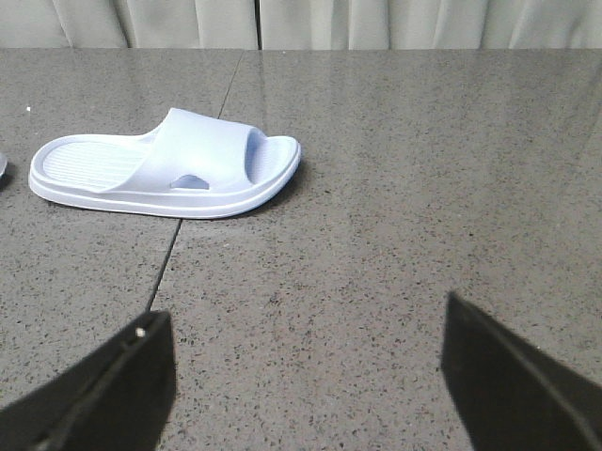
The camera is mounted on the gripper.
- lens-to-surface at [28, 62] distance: 66.6 cm
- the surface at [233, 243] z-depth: 36.6 cm
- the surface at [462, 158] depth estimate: 45.8 cm
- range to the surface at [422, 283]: 33.2 cm
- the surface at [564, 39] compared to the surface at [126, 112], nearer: the surface at [126, 112]
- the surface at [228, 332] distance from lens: 30.1 cm
